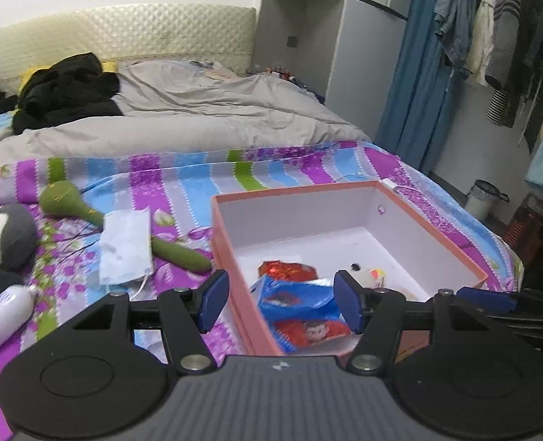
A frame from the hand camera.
The distance from the camera to point (39, 136) is 58 centimetres.
The depth of point (447, 156) exceeds that of point (483, 63) by 99 centimetres.
From where the picture was taken, point (481, 175) is about 186 centimetres away.
Point (374, 173) is at a depth of 83 centimetres.
Of point (319, 298) and point (511, 100), the one farther from the camera is point (511, 100).
distance from point (481, 175) to point (511, 100) is roughly 79 centimetres
